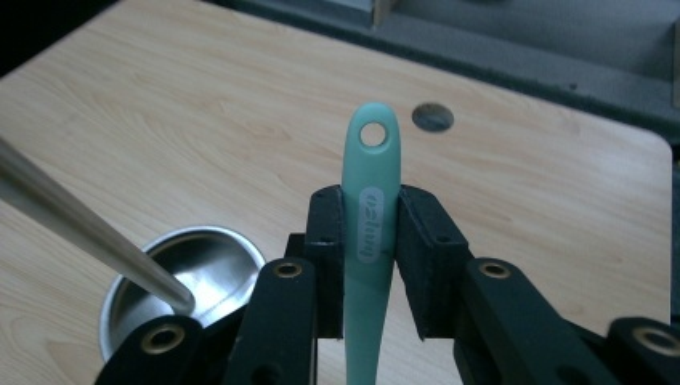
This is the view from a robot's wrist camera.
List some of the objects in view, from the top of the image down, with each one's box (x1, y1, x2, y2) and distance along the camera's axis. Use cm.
- metal rod: [0, 136, 194, 314], 14.1 cm
- metal bowl: [99, 226, 265, 361], 32.0 cm

